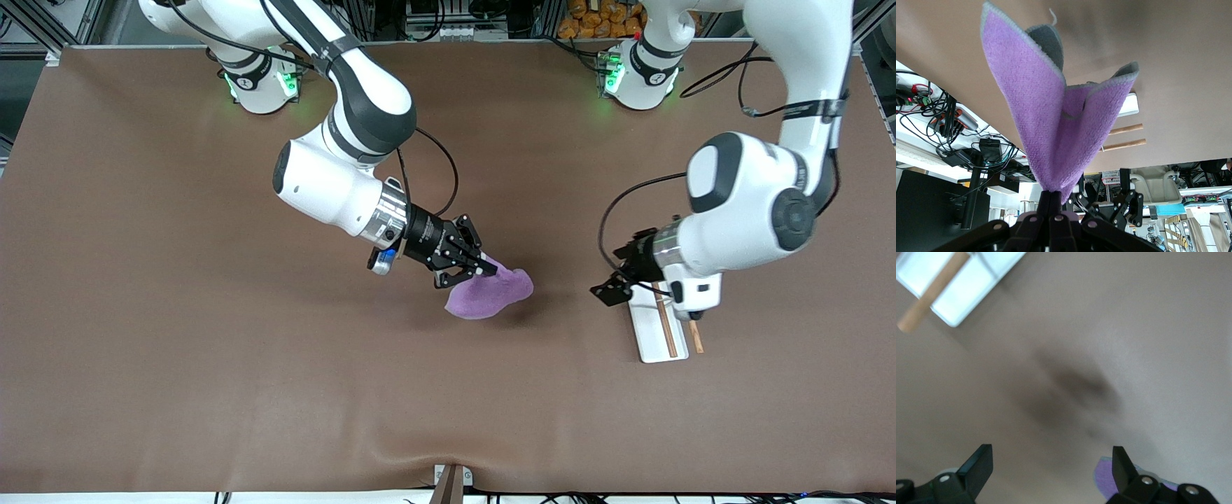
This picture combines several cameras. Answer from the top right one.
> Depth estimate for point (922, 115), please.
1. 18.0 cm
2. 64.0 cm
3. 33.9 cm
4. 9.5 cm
2
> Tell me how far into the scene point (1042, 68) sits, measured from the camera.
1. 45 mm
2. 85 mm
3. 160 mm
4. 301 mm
3
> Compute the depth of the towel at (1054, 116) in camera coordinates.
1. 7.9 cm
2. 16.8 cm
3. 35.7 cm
2
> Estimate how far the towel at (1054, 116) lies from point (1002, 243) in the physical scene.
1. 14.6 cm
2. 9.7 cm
2
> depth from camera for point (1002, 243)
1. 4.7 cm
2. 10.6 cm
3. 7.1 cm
2
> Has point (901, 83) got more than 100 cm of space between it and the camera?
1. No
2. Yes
1
